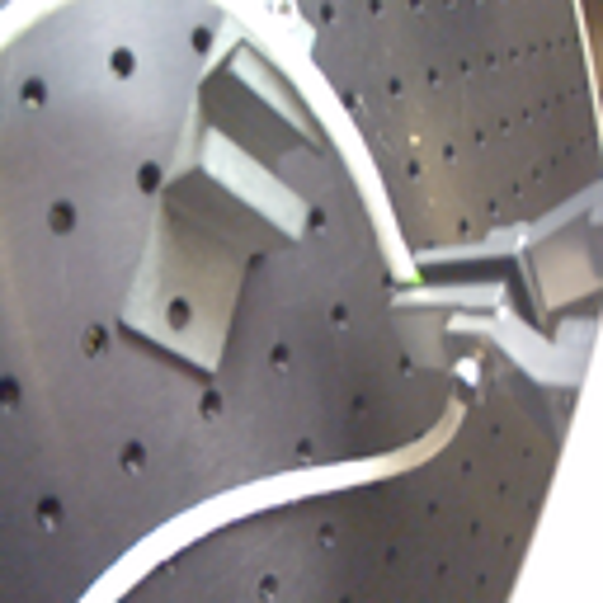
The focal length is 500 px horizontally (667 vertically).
[request] Where along the depth axis is the fixture at column 214, row 200, counting from the camera? A rough figure will do. Don't use digits.
[reply] Eleven centimetres.
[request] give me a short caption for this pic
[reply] A gray metal bracket and white cable on a perforated dark plate, seen from a robot's wrist camera.
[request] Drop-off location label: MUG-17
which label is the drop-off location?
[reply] The drop-off location label is MUG-17.
[request] Could you estimate how far the spot at pixel column 40, row 445 is from the camera? A rough figure will do. Don't use digits.
[reply] Ten centimetres.
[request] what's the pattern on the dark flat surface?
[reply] It has a regular grid of small round holes.
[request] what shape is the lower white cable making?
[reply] It bends in a gentle S-like curve.
